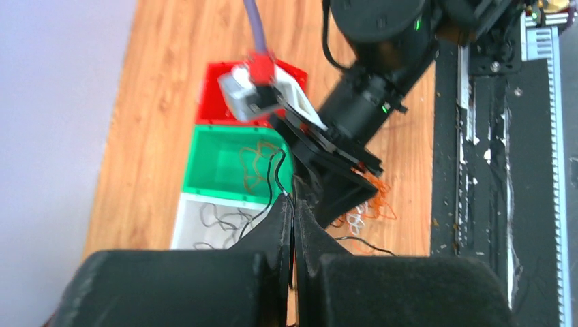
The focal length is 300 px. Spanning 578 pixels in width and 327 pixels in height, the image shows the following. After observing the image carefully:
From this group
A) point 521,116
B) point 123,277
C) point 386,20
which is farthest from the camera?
point 521,116

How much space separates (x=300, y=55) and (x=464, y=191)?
1.238ft

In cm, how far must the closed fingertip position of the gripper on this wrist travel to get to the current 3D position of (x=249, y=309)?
11.7

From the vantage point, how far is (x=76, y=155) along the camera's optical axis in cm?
62.9

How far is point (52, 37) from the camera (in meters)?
0.574

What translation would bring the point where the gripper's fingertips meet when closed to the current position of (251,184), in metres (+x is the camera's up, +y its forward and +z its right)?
(-0.016, 0.398, -0.079)

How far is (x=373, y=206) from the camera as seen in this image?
0.475 m

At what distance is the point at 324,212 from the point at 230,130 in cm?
26.9

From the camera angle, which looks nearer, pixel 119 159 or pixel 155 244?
pixel 155 244

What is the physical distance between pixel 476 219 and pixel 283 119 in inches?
13.61

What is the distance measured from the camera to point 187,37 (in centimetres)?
67.2

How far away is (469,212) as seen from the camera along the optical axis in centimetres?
43.4

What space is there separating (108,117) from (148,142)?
14.4 centimetres

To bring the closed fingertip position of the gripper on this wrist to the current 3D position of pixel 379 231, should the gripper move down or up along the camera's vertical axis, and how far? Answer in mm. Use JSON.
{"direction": "down", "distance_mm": 86}

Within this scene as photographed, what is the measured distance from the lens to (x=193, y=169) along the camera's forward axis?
0.510 metres

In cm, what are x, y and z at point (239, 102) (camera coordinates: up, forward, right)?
(4.4, 20.3, -3.8)

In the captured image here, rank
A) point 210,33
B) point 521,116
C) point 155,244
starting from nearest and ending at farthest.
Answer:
1. point 521,116
2. point 155,244
3. point 210,33

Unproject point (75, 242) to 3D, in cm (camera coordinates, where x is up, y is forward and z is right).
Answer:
(-16.7, 63.6, -47.9)

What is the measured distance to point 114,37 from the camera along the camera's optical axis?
27.51 inches

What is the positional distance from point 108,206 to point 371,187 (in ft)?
2.028

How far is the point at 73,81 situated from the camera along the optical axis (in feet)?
2.017

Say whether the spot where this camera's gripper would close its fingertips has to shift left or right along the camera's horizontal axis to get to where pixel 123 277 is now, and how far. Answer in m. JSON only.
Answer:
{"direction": "left", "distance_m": 0.018}

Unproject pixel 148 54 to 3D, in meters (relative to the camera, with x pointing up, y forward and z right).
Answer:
(0.268, 0.701, -0.351)

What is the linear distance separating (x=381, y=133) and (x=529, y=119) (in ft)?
0.694

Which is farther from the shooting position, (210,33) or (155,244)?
(210,33)

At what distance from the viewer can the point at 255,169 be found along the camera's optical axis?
551 mm

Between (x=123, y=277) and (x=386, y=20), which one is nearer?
(x=123, y=277)
